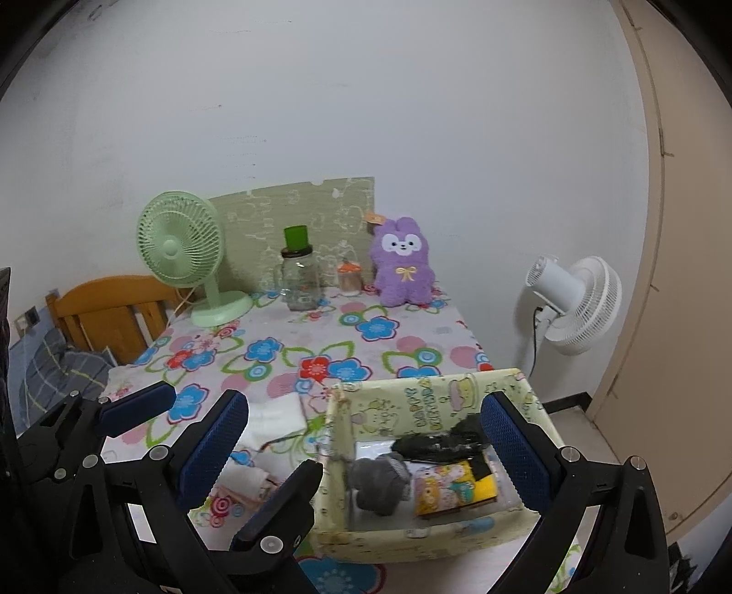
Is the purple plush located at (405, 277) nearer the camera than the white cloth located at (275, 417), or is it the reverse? The white cloth.
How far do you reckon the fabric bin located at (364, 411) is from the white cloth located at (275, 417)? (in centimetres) About 12.3 centimetres.
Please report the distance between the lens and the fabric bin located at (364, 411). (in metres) About 0.272 metres.
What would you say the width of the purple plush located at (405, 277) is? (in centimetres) About 11.7 centimetres.
